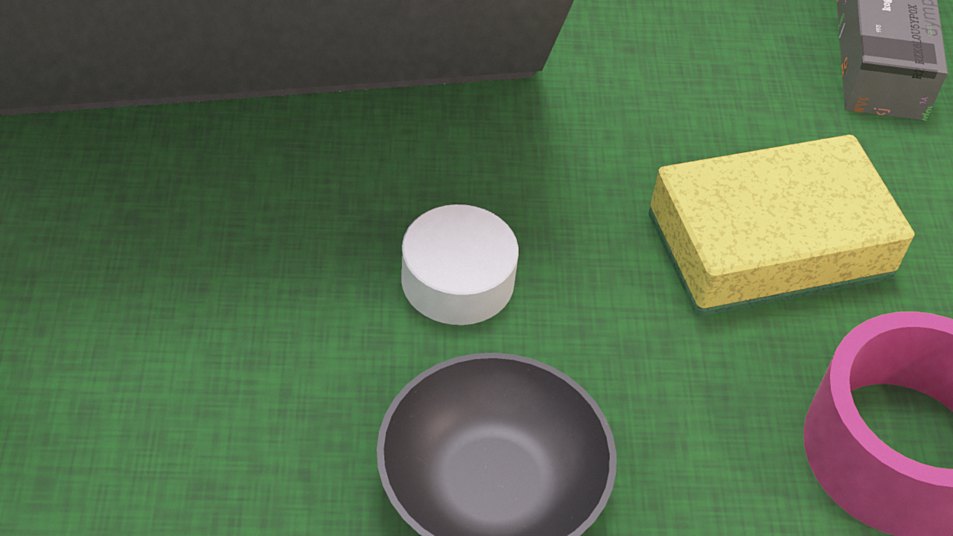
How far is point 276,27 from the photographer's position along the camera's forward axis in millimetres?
676

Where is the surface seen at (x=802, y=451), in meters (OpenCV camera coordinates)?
(0.154, 0.087, 0.639)

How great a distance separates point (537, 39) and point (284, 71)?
5.46 inches

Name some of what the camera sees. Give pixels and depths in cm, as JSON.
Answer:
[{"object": "cylinder", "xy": [459, 264], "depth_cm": 66.3}]

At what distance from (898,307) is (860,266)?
31 millimetres

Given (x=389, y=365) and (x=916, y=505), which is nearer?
(x=916, y=505)

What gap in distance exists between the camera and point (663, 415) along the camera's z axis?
0.647m

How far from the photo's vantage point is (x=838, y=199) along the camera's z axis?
27.24 inches

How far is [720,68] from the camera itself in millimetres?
802

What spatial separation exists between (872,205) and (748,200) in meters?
0.064

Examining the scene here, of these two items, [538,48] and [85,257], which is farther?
[538,48]

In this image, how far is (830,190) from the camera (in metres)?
0.696

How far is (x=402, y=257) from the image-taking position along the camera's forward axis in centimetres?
67.1

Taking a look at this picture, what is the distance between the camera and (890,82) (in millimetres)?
765

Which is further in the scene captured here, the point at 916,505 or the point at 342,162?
the point at 342,162

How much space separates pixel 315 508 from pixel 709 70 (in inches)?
14.35

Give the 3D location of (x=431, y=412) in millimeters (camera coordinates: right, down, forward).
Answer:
(-21, 67, 625)

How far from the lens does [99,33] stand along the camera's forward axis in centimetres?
65.7
